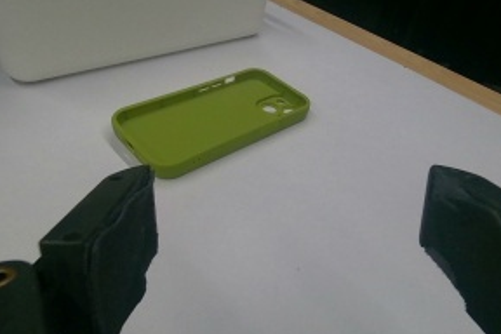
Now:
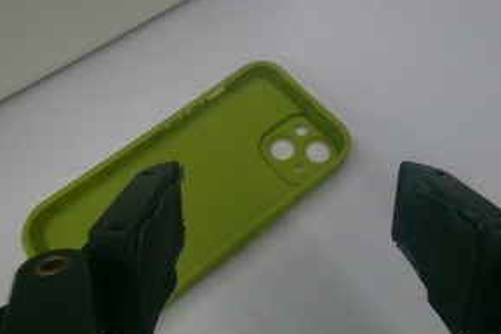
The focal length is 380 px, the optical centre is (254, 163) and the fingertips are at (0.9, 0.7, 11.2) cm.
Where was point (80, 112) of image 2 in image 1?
[140, 82]
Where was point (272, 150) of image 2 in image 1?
[263, 109]
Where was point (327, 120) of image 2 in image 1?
[297, 96]
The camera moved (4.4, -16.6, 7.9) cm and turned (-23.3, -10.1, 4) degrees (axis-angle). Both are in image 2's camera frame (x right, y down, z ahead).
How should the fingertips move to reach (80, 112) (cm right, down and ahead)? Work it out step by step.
Same point in image 1: (140, 82)
Lens distortion: small
With the camera's turn undone = (140, 82) rotated by (23.3, 10.1, -4) degrees = (185, -91)
Parallax in y = -91 - 112 = -203 px
Pixels from centre = -91 - 163 = -254 px
Depth = (focal length * move down - pixels from centre * move ahead) / parallax = (380 * (-16.6) - (-254) * 7.9) / (-203) = (-6308 - (-2006.6)) / (-203) = -4301.4 / (-203) = 21.2 cm
Right of the camera = (x - centre x) * depth / focal length = (80 - 254) * 21.2 / 380 = -9.7 cm
Down from the camera = (y - centre y) * depth / focal length = (112 - 163) * 21.2 / 380 = -2.8 cm
From the fingertips = (right, down, depth) - fingertips = (-9.7, -2.8, 21.2) - (0.9, 0.7, 11.2) = (-10.6, -3.5, 10.0) cm
Between the fingers? no
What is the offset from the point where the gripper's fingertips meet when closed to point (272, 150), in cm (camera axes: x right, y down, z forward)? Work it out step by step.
Same point in image 1: (263, 109)
Lens distortion: small
With the camera's turn undone = (263, 109) rotated by (23.3, 10.1, -4) degrees = (328, -76)
Parallax in y = -76 - 150 = -226 px
Pixels from centre = -76 - 163 = -239 px
Depth = (focal length * move down - pixels from centre * move ahead) / parallax = (380 * (-16.6) - (-239) * 7.9) / (-226) = (-6308 - (-1888.1)) / (-226) = -4419.9 / (-226) = 19.6 cm
Right of the camera = (x - centre x) * depth / focal length = (272 - 254) * 19.6 / 380 = 0.9 cm
Down from the camera = (y - centre y) * depth / focal length = (150 - 163) * 19.6 / 380 = -0.7 cm
From the fingertips = (right, down, depth) - fingertips = (0.9, -0.7, 19.6) - (0.9, 0.7, 11.2) = (0.0, -1.4, 8.4) cm
Between the fingers? no
